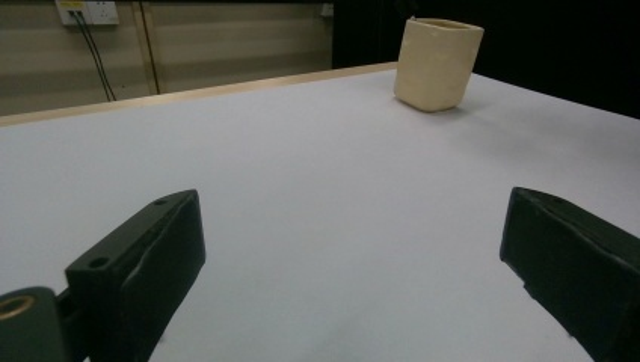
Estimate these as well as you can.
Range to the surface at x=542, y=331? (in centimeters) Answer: Looks like 18.3 cm.
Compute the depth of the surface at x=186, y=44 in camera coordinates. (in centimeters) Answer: Somewhere near 138.2 cm.
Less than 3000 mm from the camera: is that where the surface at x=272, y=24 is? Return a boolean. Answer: True
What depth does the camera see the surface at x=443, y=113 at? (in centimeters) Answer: I'd estimate 45.8 cm.
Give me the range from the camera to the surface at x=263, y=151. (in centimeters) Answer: The surface at x=263, y=151 sits about 32.7 cm away.
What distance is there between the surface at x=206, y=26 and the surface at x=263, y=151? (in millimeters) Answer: Approximately 1315 mm.
